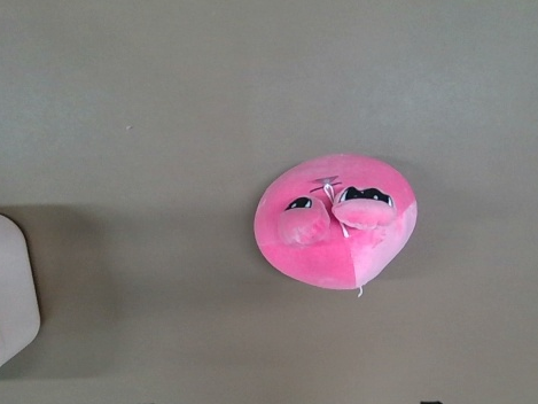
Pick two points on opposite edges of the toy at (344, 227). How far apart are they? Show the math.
Actual span ~ 15.2 cm
Opposite edges: (287, 172), (384, 266)
Span in the image = sqrt((384 - 287)**2 + (266 - 172)**2) = 135 px
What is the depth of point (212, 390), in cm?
65.2
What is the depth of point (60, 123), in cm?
57.0
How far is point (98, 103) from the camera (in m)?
0.563
